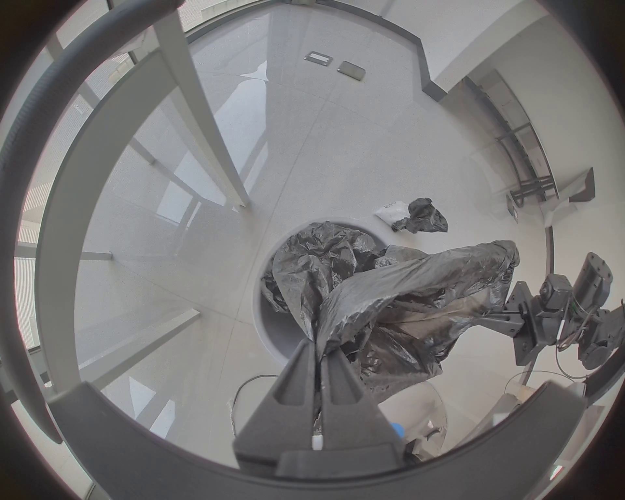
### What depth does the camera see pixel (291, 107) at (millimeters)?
473mm.

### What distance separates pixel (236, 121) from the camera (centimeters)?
43.3cm.

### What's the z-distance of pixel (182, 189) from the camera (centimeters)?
39.5cm.

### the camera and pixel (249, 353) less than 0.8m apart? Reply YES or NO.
YES.

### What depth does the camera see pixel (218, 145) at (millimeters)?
194mm.

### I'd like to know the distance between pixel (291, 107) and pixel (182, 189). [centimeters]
44.9cm.

